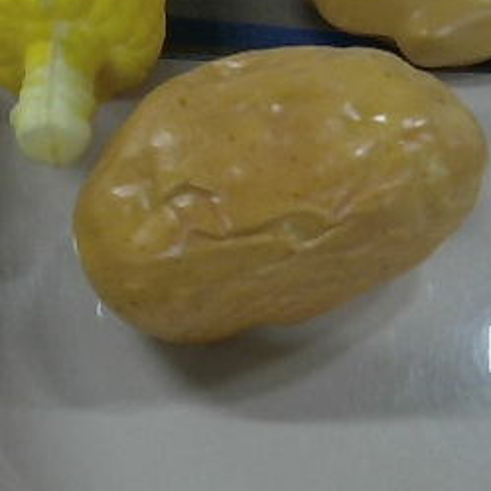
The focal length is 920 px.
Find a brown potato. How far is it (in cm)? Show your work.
Position in the image: (280, 180)
Edges: (86, 267), (461, 101)
Apparent span = √((461 − 86)² + (267 − 101)²) = 410 px
Actual span ≈ 9.1 cm
Depth = focal length × actual span / apparent span = 920 × 9.1 / 410 = 20.4 cm
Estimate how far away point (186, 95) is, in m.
0.199
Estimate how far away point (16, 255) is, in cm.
23.8
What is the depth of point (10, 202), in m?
0.246
